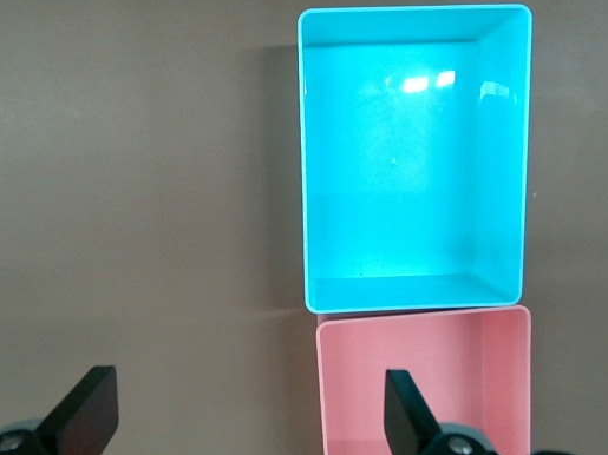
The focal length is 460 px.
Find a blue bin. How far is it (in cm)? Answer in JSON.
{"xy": [414, 93], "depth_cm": 57.4}
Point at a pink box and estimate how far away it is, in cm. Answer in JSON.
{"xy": [466, 358], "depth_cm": 61.3}
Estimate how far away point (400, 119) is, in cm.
57.8
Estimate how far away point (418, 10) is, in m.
0.465
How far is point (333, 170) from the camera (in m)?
0.584
